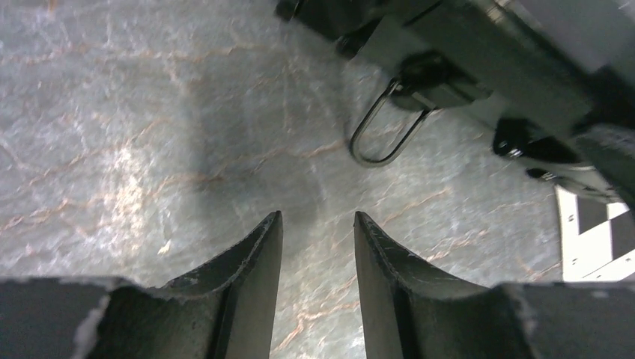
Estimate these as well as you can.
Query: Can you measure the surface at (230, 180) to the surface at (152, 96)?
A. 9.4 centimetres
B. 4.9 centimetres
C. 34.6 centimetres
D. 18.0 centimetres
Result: B. 4.9 centimetres
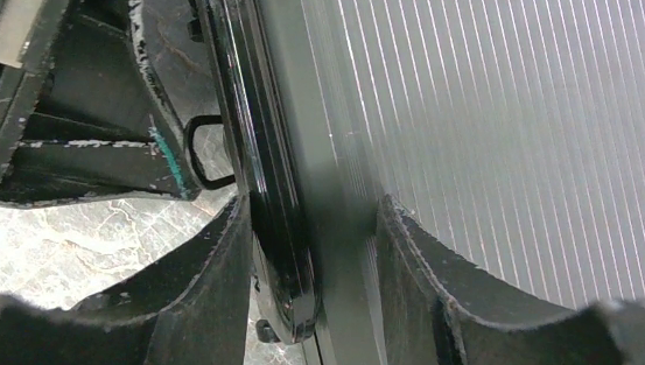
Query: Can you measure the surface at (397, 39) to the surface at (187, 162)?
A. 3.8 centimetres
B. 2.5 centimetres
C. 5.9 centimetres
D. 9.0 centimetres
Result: D. 9.0 centimetres
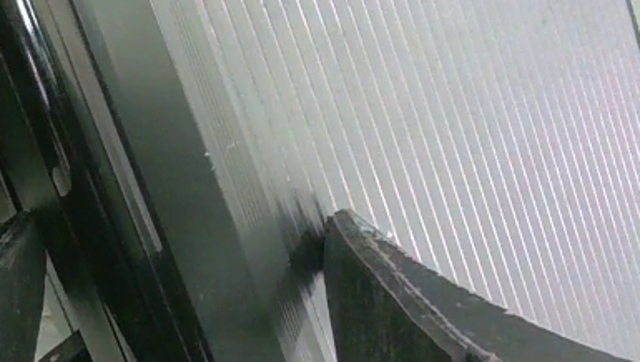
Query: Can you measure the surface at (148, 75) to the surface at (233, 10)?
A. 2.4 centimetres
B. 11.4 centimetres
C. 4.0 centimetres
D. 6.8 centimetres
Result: A. 2.4 centimetres
